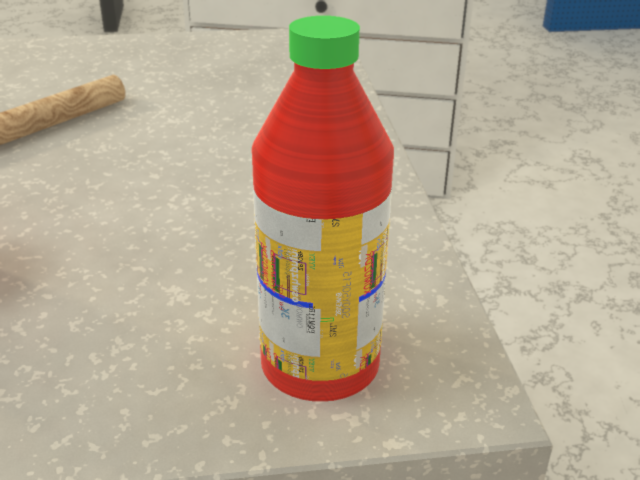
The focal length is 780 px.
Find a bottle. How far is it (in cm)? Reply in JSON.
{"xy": [322, 220], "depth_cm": 34.3}
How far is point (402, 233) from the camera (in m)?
0.54
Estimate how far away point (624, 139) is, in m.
2.26
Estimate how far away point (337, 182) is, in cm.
33.4
